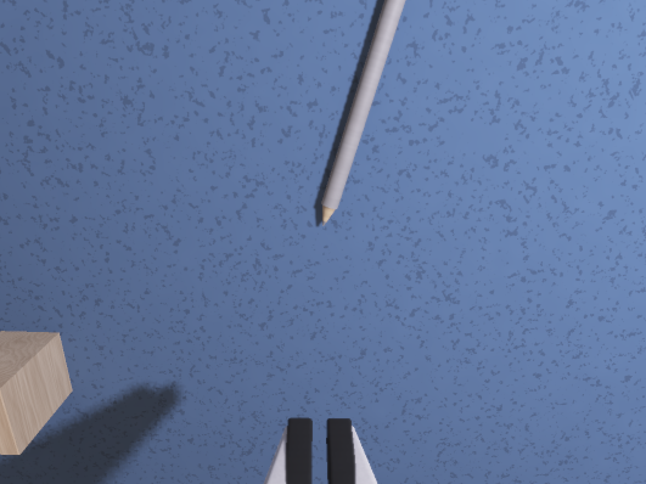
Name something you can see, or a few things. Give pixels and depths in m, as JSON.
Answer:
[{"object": "pen", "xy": [369, 82], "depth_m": 0.175}, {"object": "block", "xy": [3, 393], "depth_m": 0.186}]

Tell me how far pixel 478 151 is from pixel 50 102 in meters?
0.185

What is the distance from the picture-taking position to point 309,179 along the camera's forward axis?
0.645 ft

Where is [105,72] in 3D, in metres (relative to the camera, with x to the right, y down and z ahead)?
(-0.091, -0.071, 0.182)

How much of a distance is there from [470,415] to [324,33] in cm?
20.6

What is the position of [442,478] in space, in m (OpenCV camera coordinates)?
(0.070, 0.139, 0.258)

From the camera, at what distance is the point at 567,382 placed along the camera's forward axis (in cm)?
23.3

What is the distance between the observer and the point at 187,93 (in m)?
0.184

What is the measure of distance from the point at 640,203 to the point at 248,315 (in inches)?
7.42

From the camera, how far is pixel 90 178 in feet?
0.648

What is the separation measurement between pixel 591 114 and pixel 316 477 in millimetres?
236

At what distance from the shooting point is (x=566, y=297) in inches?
8.49

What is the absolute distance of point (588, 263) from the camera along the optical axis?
20.9cm

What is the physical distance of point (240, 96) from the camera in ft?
0.606

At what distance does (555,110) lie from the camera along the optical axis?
186 mm
